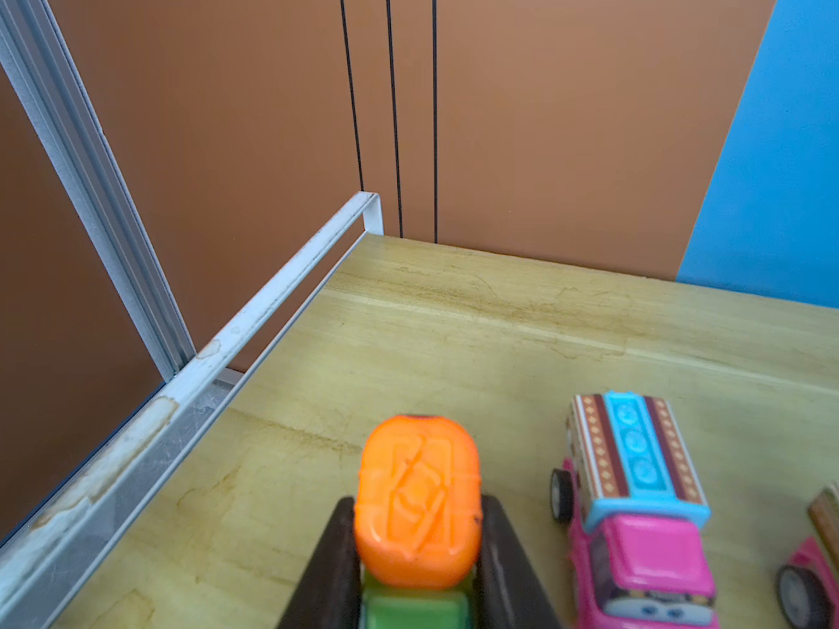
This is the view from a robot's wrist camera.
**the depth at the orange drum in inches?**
About 2.8 inches

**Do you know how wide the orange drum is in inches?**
About 0.8 inches

